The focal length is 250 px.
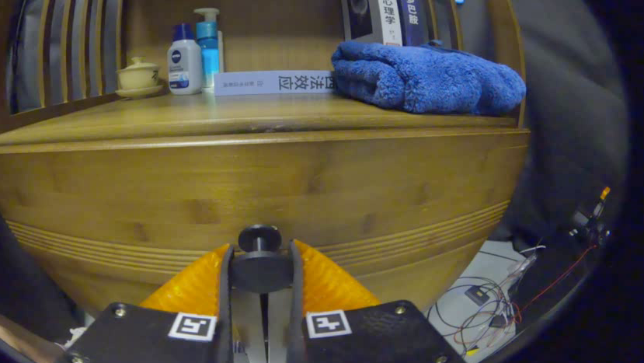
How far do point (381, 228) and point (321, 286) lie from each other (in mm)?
90

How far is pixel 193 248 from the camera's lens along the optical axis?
14.5 cm

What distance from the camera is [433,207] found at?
18.8 centimetres

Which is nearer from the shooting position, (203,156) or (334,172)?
(203,156)

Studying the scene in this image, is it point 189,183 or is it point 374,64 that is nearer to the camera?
point 189,183

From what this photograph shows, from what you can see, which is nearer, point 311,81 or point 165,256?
point 165,256

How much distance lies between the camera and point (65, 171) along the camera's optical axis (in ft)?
0.325

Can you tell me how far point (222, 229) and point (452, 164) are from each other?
0.170 m

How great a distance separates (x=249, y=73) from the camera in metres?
0.288

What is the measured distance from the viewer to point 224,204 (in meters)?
0.138

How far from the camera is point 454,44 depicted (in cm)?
25.5

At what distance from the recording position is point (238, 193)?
137 millimetres

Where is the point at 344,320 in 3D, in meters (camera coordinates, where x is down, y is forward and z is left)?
(0.051, 0.070, -0.010)

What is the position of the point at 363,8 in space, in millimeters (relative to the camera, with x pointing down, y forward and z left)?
(-316, 324, -90)

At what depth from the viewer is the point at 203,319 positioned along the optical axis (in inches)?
2.51

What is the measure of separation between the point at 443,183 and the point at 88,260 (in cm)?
28.5

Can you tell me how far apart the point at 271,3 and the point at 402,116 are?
1.371ft
